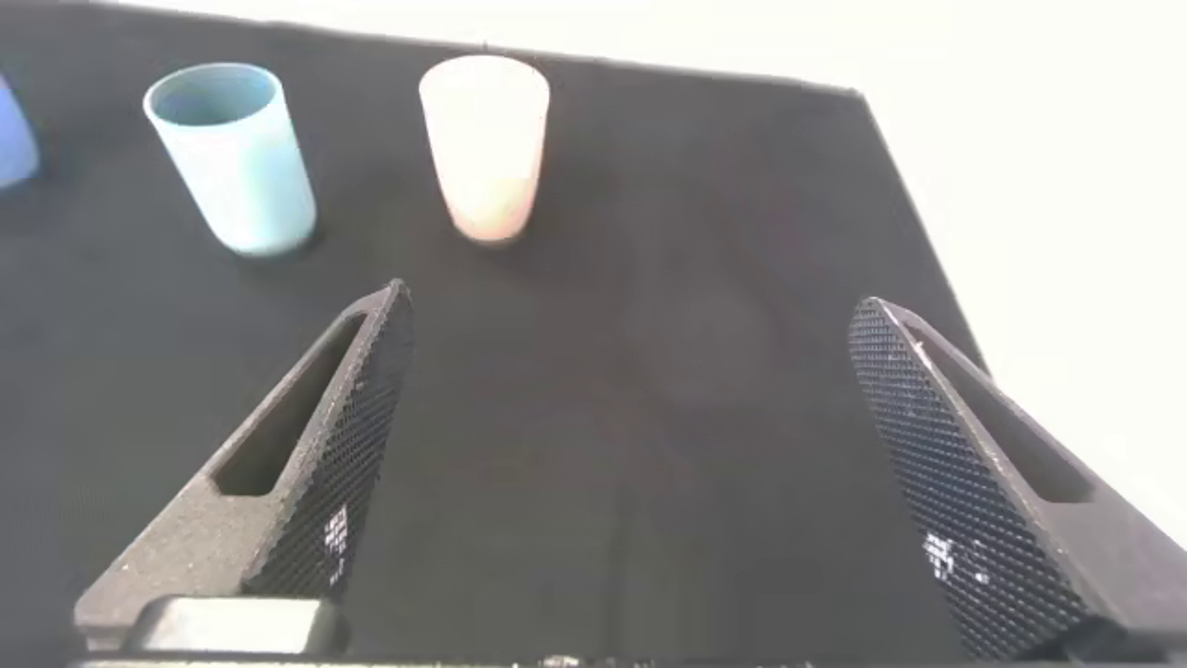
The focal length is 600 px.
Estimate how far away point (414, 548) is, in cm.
29.8
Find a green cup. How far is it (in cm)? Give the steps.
Position in the image: (232, 153)
Edges: (202, 63), (259, 255)
Size in the image = √((259 − 202)² + (255 − 63)²) = 200 px
Actual size ≈ 11.8 cm
Depth = focal length × actual size / size in the image = 600 × 11.8 / 200 = 35.4 cm
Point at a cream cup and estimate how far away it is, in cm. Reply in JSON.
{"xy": [486, 145], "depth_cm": 36.2}
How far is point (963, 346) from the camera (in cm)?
41.7
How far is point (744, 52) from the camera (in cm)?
62.8
